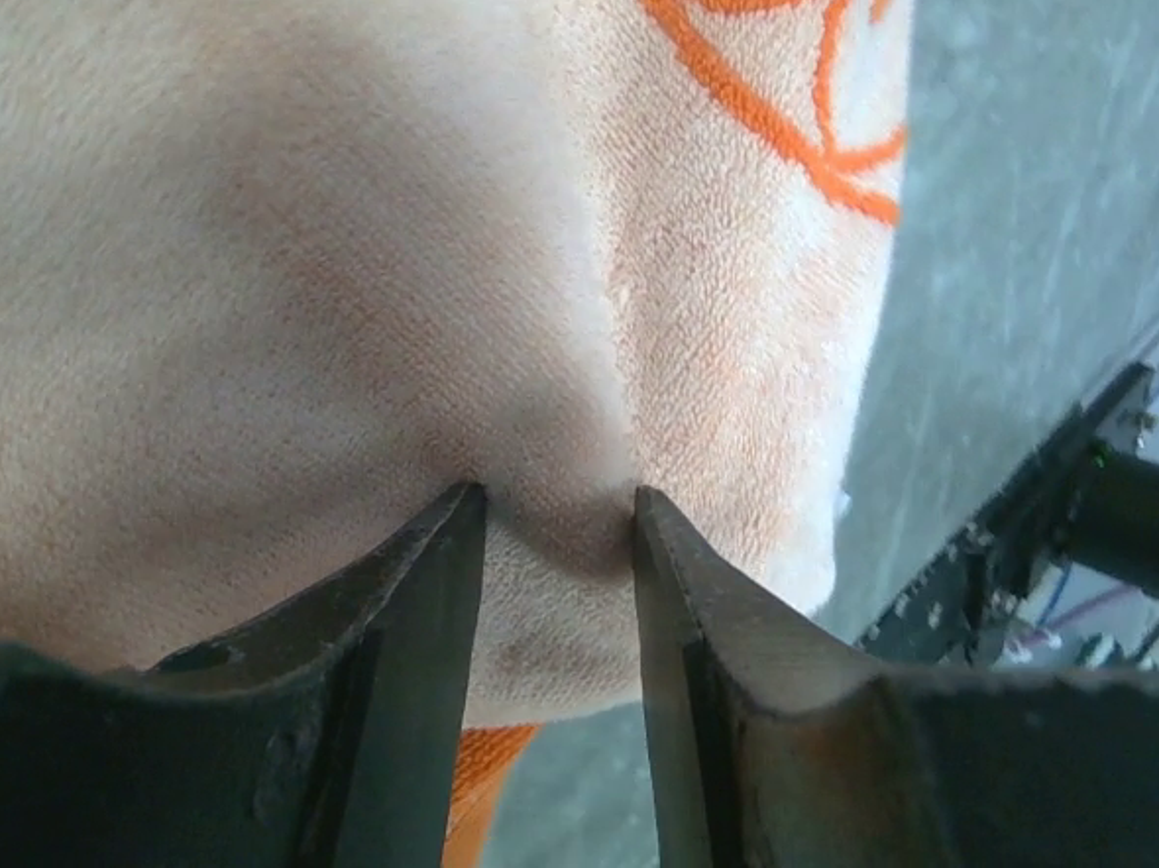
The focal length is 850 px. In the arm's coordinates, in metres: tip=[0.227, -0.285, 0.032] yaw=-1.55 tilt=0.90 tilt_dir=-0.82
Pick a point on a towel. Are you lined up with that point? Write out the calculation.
Towel: pixel (289, 224)
Going straight down, the gripper lands at: (556, 501)
Offset right in the picture ≈ -0.038 m
Offset up in the picture ≈ 0.051 m
Picture right, in the arm's axes = (cos(yaw), sin(yaw)) = (cos(-1.55), sin(-1.55)) = (0.021, -1.000)
Picture up, in the arm's axes = (-sin(yaw), cos(yaw)) = (1.000, 0.021)
Move = offset right × picture right + offset up × picture up = -0.038 × (0.021, -1.000) + 0.051 × (1.000, 0.021) = (0.050, 0.039) m
New position = tip + move = (0.227, -0.285) + (0.050, 0.039) = (0.277, -0.246) m
Length of the move = √(0.050² + 0.039²) = 0.063 m
Lined up (within 0.02 m)? 0.063 ≥ 0.02, so no
